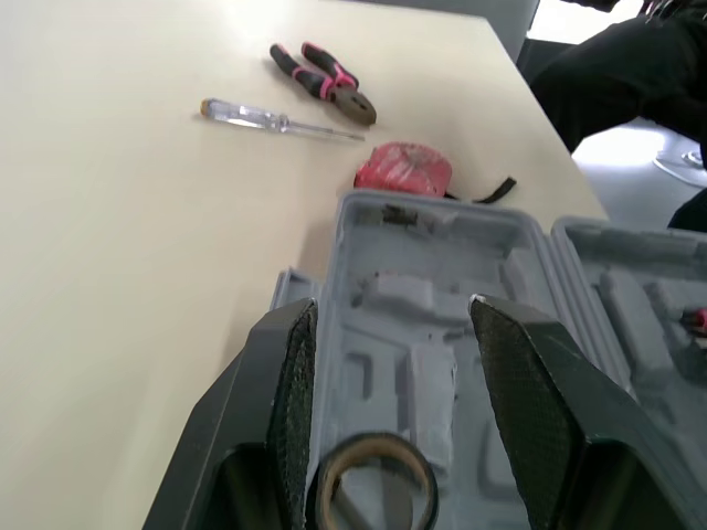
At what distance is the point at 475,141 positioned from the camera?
365 mm

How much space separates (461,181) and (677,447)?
20.5 cm

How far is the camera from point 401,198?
10.35 inches

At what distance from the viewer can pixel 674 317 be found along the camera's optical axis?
0.23m

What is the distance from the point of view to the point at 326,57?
1.387ft

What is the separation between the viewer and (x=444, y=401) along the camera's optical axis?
0.18 metres

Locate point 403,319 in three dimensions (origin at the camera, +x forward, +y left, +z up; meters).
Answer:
(0.219, -0.024, -0.026)

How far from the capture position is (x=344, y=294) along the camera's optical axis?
220 millimetres

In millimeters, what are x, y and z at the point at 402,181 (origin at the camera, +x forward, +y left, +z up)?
(284, -30, 56)

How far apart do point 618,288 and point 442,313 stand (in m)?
0.10

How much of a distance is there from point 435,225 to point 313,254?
0.252ft

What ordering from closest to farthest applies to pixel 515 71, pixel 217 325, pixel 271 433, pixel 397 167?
1. pixel 271 433
2. pixel 217 325
3. pixel 397 167
4. pixel 515 71

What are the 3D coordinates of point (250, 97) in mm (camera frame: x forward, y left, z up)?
(380, 93, 149)

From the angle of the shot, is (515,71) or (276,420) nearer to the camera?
(276,420)

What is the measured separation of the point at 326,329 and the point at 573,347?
136 millimetres

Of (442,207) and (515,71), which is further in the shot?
(515,71)

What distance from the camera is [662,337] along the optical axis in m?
0.21

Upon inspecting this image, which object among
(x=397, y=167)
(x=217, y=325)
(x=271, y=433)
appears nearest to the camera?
(x=271, y=433)

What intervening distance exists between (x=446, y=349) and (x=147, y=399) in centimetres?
13.3

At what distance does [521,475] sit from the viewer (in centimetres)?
7.7

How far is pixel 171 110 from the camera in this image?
0.35 m

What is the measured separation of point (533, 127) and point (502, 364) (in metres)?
0.36

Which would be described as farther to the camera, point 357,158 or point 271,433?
point 357,158
